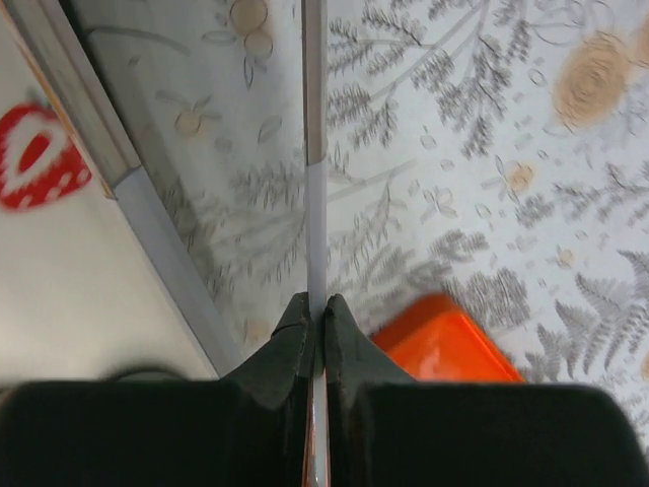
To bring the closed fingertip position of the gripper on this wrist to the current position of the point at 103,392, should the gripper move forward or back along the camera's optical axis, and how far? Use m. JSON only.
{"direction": "back", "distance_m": 0.115}

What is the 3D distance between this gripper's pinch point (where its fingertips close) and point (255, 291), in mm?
54

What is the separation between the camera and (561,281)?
25.3 cm

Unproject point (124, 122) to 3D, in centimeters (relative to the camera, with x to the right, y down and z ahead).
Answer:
(-6.9, -4.1, 15.0)

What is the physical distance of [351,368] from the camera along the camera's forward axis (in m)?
0.08

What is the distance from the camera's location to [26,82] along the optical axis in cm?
13.6

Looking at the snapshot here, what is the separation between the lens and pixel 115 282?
0.565ft

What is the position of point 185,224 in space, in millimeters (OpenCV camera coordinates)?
(-55, -7, 171)

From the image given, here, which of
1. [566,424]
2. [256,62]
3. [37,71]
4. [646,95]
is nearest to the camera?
[566,424]

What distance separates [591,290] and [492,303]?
72mm

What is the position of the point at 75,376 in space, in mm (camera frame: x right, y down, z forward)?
(-106, 57, 184)

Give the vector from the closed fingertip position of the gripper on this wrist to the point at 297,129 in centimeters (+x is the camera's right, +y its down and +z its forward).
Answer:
(-0.9, -6.4, 1.9)

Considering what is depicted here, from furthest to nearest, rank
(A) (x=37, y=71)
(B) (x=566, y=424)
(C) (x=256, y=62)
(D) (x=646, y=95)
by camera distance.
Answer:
(D) (x=646, y=95) > (C) (x=256, y=62) > (A) (x=37, y=71) > (B) (x=566, y=424)

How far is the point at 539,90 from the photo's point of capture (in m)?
0.19

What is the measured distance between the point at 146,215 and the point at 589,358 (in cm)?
29.2

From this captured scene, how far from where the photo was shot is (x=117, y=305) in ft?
0.58

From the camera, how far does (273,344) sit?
0.321ft

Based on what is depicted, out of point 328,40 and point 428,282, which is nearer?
point 328,40

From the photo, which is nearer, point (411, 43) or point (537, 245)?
point (411, 43)

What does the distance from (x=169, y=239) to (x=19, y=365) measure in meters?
0.08

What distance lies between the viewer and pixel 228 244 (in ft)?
0.59

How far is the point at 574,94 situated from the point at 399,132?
3.48 inches

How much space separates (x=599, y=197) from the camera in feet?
0.77

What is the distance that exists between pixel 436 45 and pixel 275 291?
12.2 cm

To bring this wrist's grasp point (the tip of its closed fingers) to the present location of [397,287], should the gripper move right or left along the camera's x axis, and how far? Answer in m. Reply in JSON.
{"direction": "right", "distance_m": 0.037}

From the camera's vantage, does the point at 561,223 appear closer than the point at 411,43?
No
